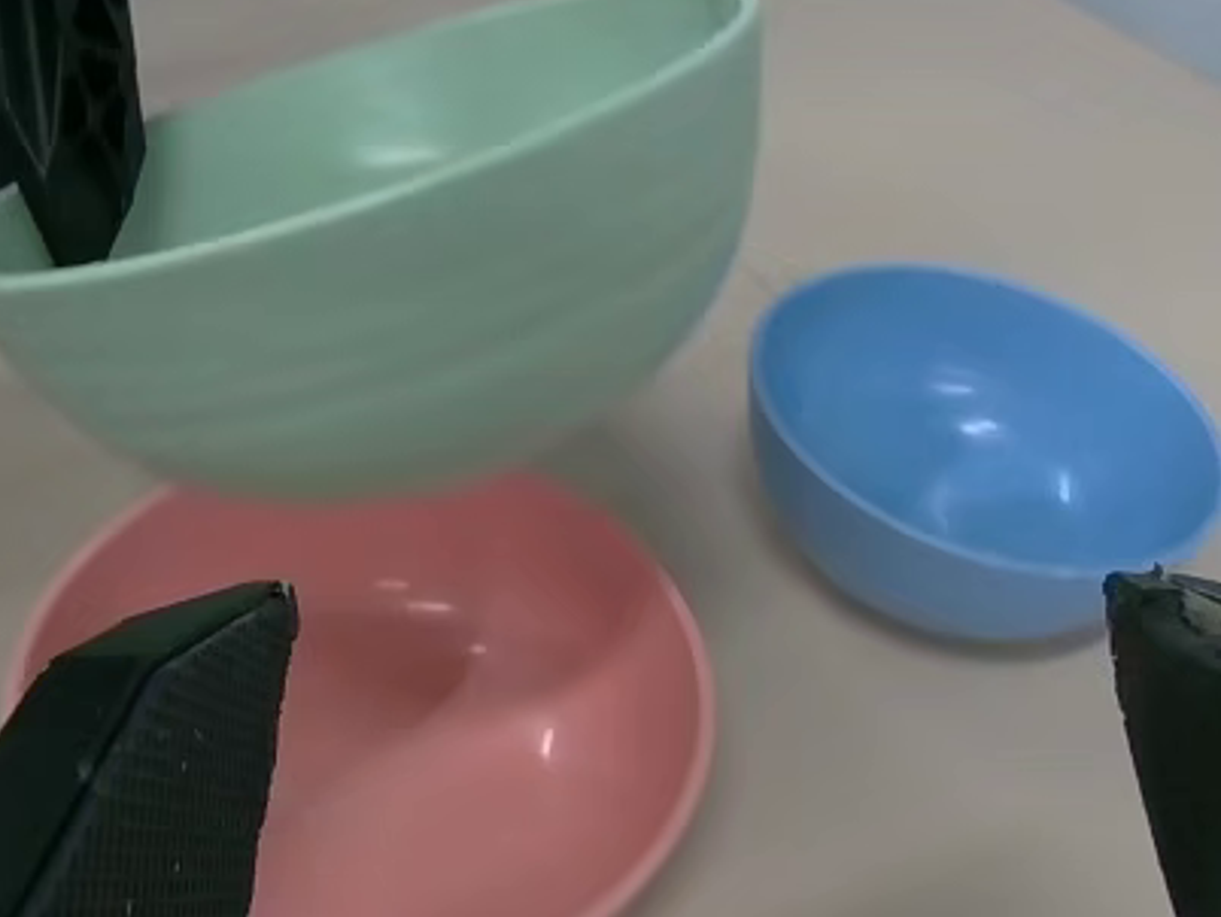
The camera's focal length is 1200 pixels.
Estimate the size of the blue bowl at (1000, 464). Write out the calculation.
True size ≈ 12.1 cm
Edge pixels: (751, 402), (1217, 519)
Apparent size = √((1217 − 751)² + (519 − 402)²) = 480 px
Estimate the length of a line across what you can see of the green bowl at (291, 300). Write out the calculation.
True size ≈ 11.2 cm
Edge pixels: (30, 381), (755, 157)
Apparent size = √((755 − 30)² + (381 − 157)²) = 759 px
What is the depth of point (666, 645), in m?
0.254
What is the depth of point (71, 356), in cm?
15.8
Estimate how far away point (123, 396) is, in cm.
16.1
